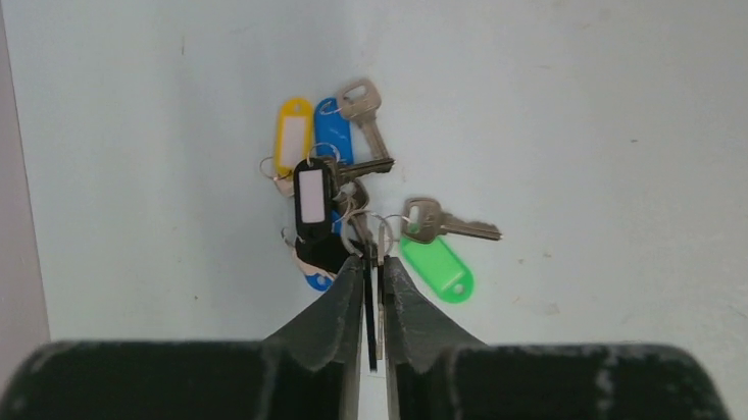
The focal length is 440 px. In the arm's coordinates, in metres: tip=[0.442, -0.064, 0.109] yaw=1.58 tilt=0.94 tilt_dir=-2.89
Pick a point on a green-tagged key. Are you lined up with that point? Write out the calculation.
Green-tagged key: at (434, 260)
Spot straight below the gripper: (431, 251)
Error right in the image ≈ 0.001 m
Error up in the image ≈ -0.005 m
Image right, in the arm's axes = (cos(yaw), sin(yaw)) = (cos(1.58), sin(1.58)) = (-0.009, 1.000)
Image up, in the arm's axes = (-sin(yaw), cos(yaw)) = (-1.000, -0.009)
Move = error right × image right + error up × image up = 0.001 × (-0.009, 1.000) + (-0.005) × (-1.000, -0.009) = (0.005, 0.001) m
Target = tip + move = (0.442, -0.064) + (0.005, 0.001) = (0.447, -0.063) m
Length of the move = √(0.005² + 0.001²) = 0.005 m
Lined up (within 0.02 m)? 0.005 < 0.02, so yes
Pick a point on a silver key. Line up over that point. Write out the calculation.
Silver key: at (358, 109)
Spot straight below the gripper: (431, 251)
Error right in the image ≈ -0.040 m
Error up in the image ≈ 0.080 m
Image right, in the arm's axes = (cos(yaw), sin(yaw)) = (cos(1.58), sin(1.58)) = (-0.009, 1.000)
Image up, in the arm's axes = (-sin(yaw), cos(yaw)) = (-1.000, -0.009)
Move = error right × image right + error up × image up = -0.040 × (-0.009, 1.000) + 0.080 × (-1.000, -0.009) = (-0.080, -0.041) m
Target = tip + move = (0.442, -0.064) + (-0.080, -0.041) = (0.362, -0.105) m
Length of the move = √((-0.080)² + (-0.041)²) = 0.090 m
Already lined up (within 0.02 m)? 0.090 ≥ 0.02, so no
